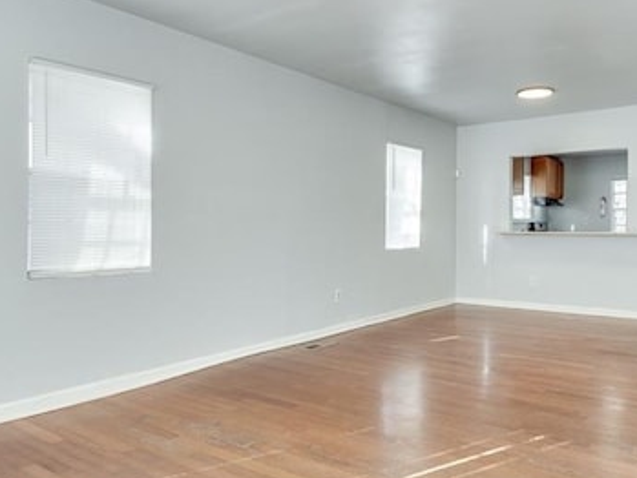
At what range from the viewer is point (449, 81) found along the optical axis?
17.2 ft

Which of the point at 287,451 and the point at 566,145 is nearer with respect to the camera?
the point at 287,451

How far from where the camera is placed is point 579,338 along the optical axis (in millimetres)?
5105

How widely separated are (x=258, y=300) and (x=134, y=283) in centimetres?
115

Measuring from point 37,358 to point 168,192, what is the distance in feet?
4.40

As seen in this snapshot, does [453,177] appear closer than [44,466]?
No

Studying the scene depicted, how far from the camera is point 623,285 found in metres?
6.18

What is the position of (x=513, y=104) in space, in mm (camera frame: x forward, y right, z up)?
(6134, 2252, 1542)

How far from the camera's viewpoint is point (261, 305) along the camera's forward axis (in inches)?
194

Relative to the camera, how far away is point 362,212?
5.98m

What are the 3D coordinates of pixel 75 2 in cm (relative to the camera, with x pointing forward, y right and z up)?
(369, -148, 147)

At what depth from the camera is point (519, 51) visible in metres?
4.26

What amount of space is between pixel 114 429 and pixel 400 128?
14.9 ft

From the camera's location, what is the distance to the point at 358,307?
598 cm

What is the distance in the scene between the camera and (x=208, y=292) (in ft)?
14.8

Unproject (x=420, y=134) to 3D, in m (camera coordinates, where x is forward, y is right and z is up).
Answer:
(6.86, 1.30, 1.32)

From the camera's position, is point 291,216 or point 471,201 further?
point 471,201

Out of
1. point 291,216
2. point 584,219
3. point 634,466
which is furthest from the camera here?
point 584,219

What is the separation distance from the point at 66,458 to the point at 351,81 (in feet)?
12.9

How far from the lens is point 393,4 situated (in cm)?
347

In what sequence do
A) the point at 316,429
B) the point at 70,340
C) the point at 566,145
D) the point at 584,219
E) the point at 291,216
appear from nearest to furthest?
1. the point at 316,429
2. the point at 70,340
3. the point at 291,216
4. the point at 566,145
5. the point at 584,219

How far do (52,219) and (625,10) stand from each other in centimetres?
382

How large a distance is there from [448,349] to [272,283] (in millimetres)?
1640
